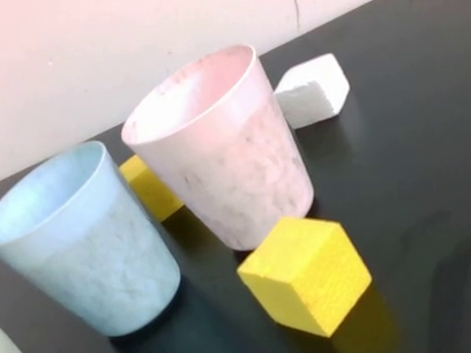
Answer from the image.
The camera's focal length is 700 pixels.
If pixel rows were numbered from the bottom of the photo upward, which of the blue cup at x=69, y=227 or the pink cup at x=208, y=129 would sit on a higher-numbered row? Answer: The pink cup.
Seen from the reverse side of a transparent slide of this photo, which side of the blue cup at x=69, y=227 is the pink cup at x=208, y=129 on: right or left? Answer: Left.
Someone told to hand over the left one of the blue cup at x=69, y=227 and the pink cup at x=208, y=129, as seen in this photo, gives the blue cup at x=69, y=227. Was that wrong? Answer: No.
